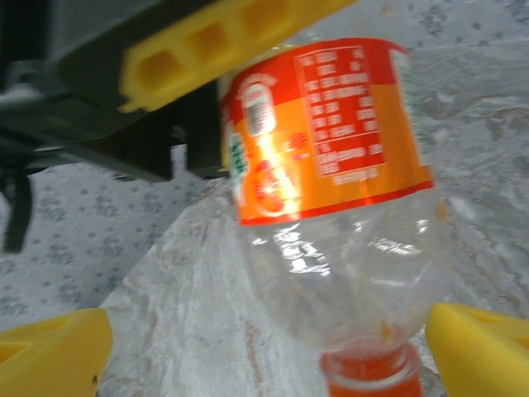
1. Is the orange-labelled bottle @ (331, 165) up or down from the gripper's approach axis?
up
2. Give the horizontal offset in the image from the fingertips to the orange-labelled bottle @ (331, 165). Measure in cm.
right by 1.5 cm
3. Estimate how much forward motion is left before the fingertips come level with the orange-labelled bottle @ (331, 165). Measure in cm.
0.5 cm
